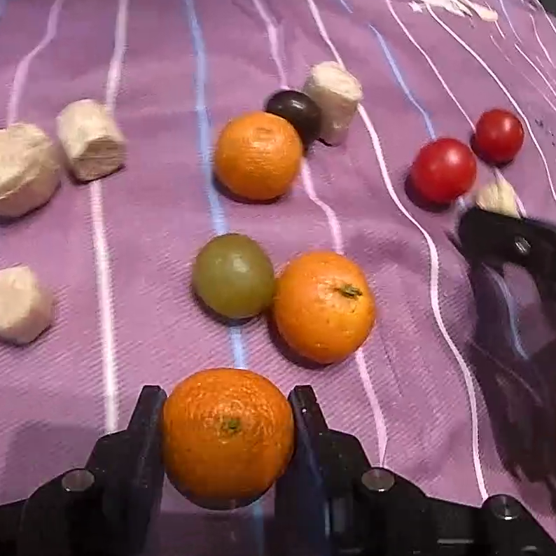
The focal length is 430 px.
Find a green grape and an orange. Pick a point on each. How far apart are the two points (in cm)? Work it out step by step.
Green grape: pixel (234, 275), depth ≈ 13.2 cm
Orange: pixel (228, 436), depth ≈ 9.7 cm
Gap in the image plane ≈ 3.9 cm
Depth gap = 13.2 − 9.7 = 3.5 cm
Distance = √(gap in the image plane² + depth gap²) = √(3.9² + 3.5²) = 5.2 cm
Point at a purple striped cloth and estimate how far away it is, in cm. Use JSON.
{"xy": [160, 25], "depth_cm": 21.0}
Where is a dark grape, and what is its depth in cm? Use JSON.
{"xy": [295, 114], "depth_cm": 16.8}
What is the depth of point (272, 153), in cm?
15.0
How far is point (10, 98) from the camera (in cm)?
16.7
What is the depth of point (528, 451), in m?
0.135
